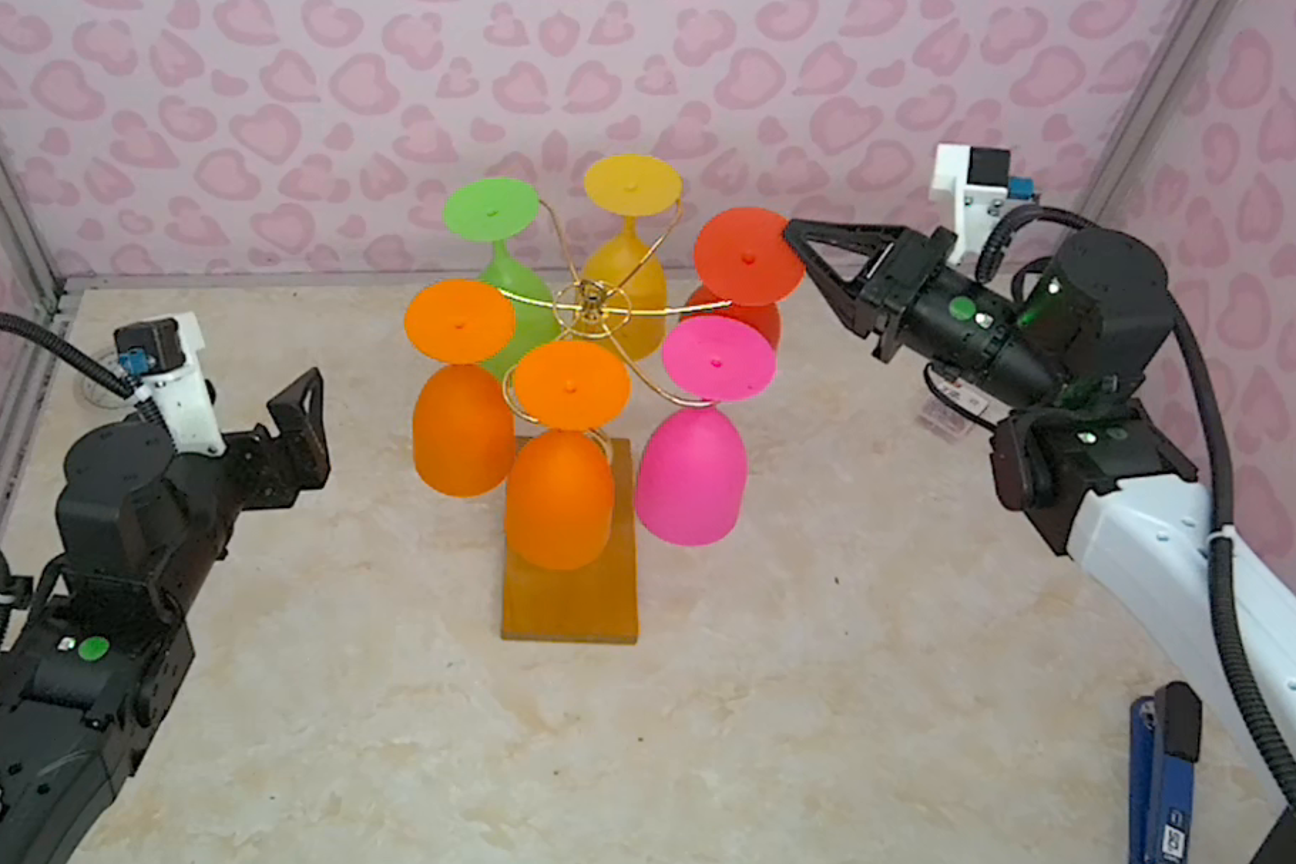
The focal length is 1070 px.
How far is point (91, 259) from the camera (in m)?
1.25
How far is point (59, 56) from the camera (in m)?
1.04
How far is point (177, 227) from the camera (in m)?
1.21
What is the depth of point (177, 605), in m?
0.61
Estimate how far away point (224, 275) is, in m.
1.26
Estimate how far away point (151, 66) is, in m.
1.05
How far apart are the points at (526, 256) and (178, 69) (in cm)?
43.4
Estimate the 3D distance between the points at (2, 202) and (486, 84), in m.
0.54
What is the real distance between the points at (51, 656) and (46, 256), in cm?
78.0
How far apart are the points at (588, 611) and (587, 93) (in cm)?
51.2
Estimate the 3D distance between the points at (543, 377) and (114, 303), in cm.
70.6
